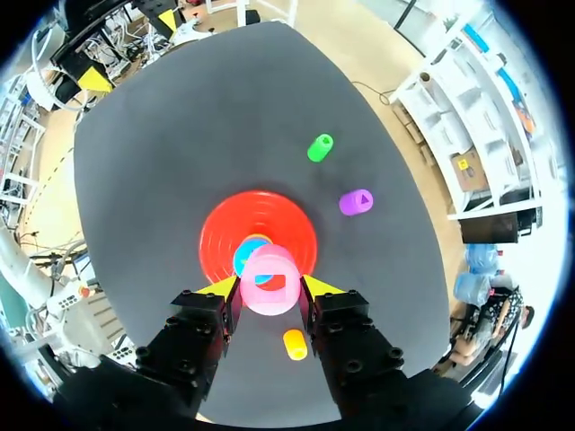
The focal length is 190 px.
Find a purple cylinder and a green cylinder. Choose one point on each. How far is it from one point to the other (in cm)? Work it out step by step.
Purple cylinder: pixel (356, 202), depth ≈ 24.7 cm
Green cylinder: pixel (318, 150), depth ≈ 26.5 cm
Offset in the image plane ≈ 9.1 cm
Depth offset = 26.5 - 24.7 = 1.8 cm
Distance = sqrt(offset in the image plane^2 + depth offset^2) = sqrt(9.1^2 + 1.8^2) = 9.3 cm
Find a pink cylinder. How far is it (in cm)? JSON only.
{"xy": [270, 259], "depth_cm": 10.2}
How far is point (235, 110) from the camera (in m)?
0.297
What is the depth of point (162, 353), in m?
0.043
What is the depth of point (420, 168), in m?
1.126
